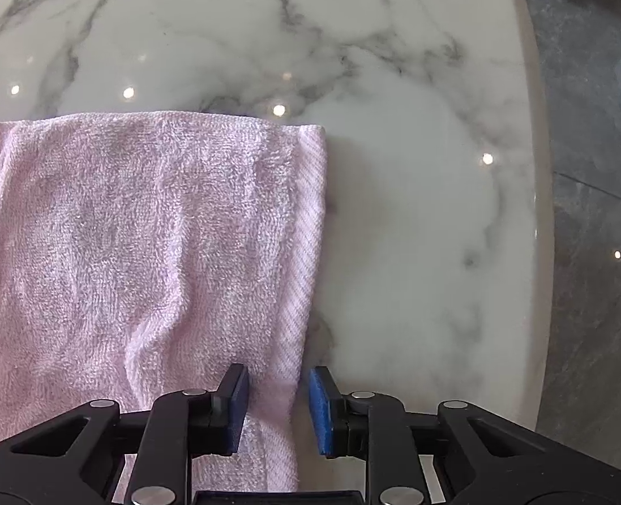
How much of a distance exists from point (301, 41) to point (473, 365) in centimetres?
16.0

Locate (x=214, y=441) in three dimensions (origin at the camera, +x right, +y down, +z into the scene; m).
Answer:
(-0.022, 0.043, 0.087)

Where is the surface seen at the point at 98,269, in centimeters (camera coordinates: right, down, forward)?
(-8.3, 0.6, 15.0)

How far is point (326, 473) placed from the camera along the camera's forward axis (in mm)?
145

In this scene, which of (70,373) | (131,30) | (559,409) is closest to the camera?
(70,373)

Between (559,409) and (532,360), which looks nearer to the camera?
(532,360)

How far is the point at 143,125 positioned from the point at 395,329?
13.0 centimetres

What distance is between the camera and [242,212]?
0.160 m

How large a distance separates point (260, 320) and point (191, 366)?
0.101ft

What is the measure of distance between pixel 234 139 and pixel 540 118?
0.158m

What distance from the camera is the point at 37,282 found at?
146mm

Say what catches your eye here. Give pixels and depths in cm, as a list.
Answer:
- marble bench (395,131): 17.4 cm

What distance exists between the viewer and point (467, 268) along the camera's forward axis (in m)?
0.164

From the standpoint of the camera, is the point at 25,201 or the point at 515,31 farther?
the point at 515,31

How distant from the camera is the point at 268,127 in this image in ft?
0.547

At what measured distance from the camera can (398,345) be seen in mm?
155

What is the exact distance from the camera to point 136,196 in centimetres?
15.7

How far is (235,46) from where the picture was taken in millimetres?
175
